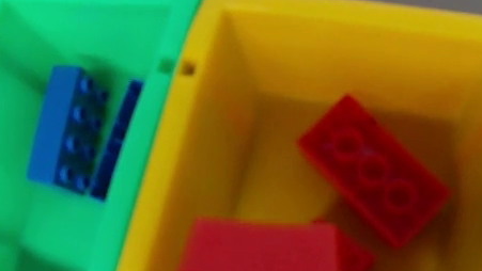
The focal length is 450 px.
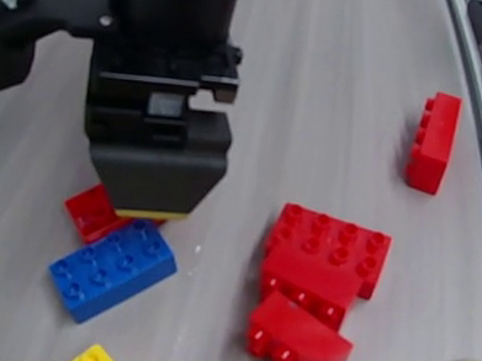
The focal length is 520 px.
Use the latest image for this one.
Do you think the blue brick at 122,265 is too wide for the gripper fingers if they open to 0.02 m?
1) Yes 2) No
1) Yes
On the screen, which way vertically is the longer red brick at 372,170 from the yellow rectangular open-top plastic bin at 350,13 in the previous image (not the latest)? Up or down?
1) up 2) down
2) down
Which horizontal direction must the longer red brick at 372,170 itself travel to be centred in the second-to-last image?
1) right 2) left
2) left
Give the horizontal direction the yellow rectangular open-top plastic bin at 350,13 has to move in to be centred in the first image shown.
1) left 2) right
1) left
